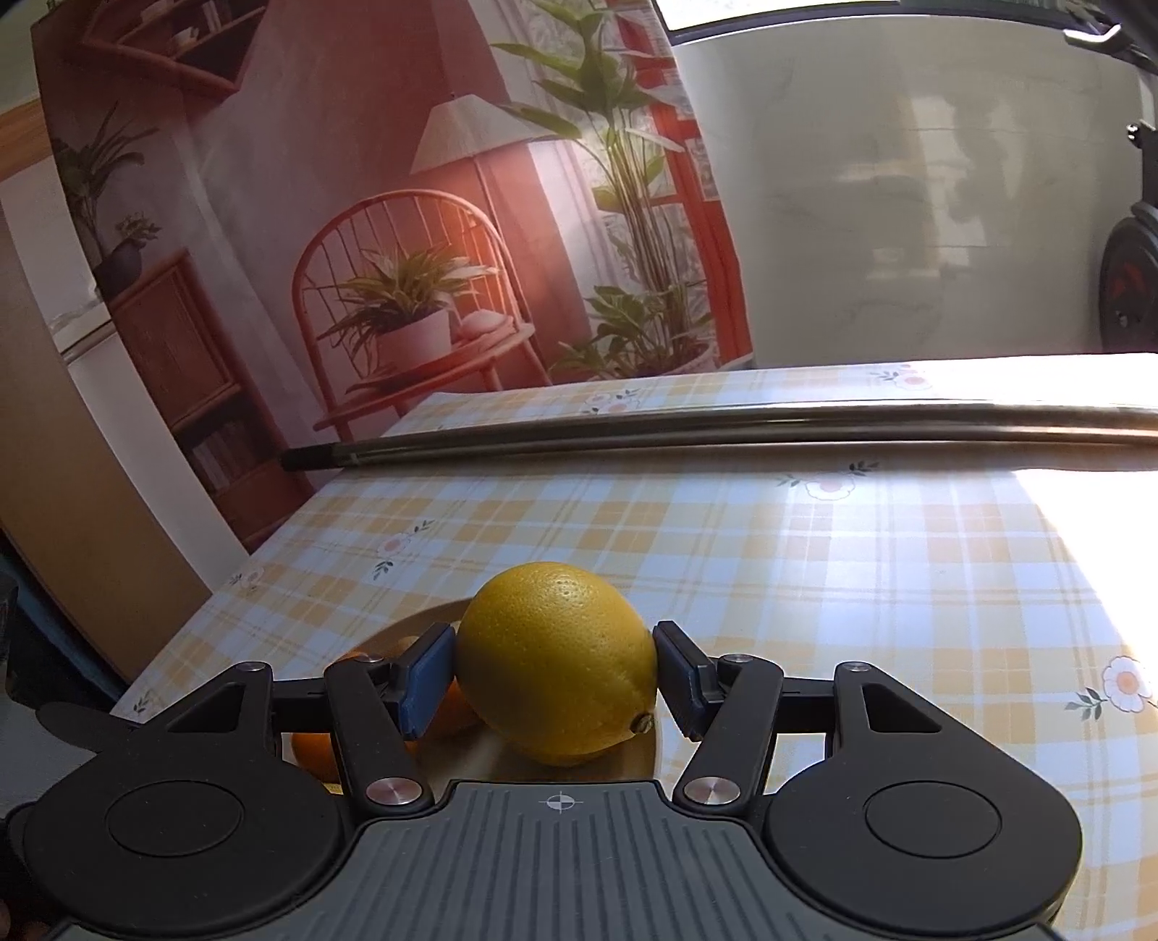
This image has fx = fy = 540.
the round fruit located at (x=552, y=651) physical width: 47 millimeters
